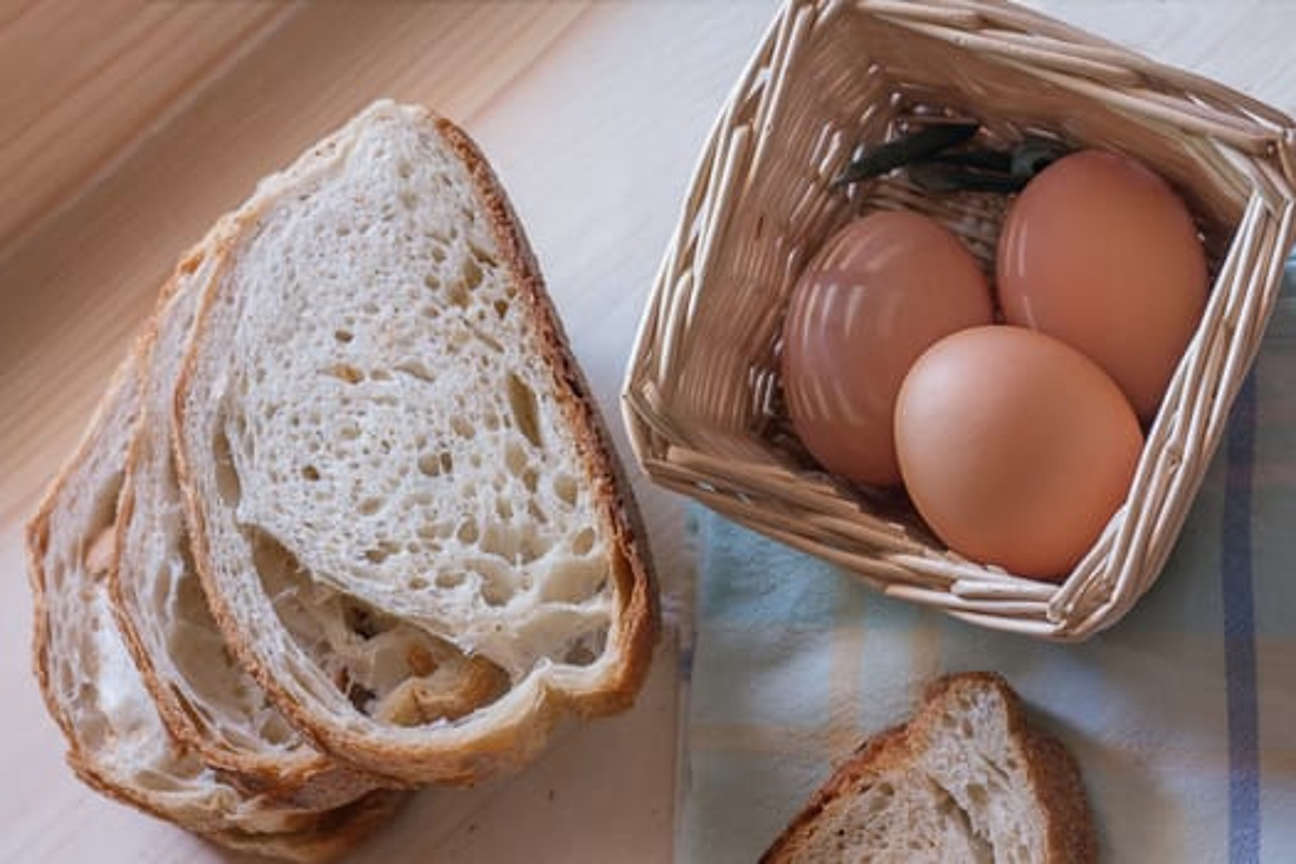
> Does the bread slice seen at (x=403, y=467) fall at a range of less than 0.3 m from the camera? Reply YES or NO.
NO.
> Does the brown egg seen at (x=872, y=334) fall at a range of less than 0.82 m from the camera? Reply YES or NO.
YES.
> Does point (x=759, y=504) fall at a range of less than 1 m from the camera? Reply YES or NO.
YES.
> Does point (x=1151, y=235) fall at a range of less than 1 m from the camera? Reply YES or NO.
YES.
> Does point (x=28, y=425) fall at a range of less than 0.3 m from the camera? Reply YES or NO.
NO.
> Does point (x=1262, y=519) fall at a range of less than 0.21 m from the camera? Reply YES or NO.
NO.
